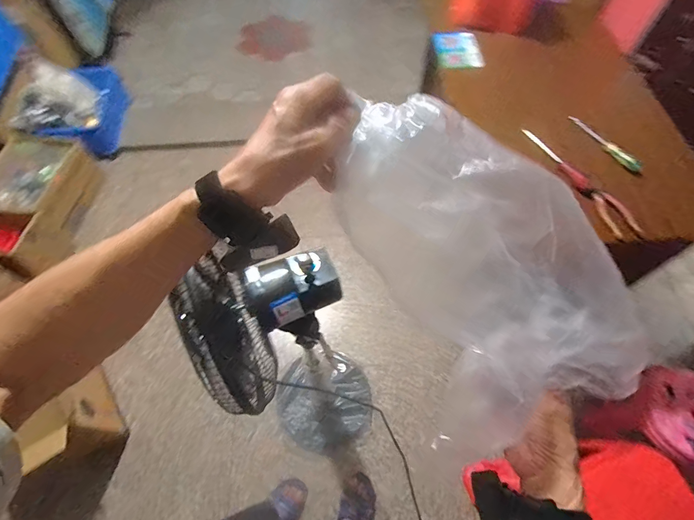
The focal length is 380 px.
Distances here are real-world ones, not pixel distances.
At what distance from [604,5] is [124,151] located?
2270 millimetres

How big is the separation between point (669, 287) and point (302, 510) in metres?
1.71

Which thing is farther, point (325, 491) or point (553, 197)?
point (325, 491)

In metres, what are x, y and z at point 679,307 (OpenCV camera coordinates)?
(1.369, 0.198, 1.564)

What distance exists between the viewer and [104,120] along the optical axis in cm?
176.3

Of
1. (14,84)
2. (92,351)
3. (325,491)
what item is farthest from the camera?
(14,84)

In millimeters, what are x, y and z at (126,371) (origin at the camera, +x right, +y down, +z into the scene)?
(-809, 410, 1396)

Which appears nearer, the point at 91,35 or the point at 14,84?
the point at 14,84

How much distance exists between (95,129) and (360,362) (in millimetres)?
1553

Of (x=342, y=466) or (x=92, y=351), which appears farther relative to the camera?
(x=342, y=466)

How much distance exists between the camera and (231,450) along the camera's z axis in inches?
50.67

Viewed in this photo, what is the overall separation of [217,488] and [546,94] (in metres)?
1.57

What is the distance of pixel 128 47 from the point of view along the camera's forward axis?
6.876 feet

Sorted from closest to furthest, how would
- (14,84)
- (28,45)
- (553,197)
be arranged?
(553,197) → (14,84) → (28,45)

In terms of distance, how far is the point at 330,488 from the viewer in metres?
1.22

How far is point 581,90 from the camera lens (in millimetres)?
1073

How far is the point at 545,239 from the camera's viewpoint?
0.40 metres

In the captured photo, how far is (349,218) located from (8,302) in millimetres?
273

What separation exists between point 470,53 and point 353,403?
1.18 meters

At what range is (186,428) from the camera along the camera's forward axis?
1295 millimetres

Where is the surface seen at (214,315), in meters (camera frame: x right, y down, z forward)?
(-0.221, 0.093, 0.633)

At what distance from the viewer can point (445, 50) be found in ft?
3.78

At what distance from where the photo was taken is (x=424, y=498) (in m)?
1.23
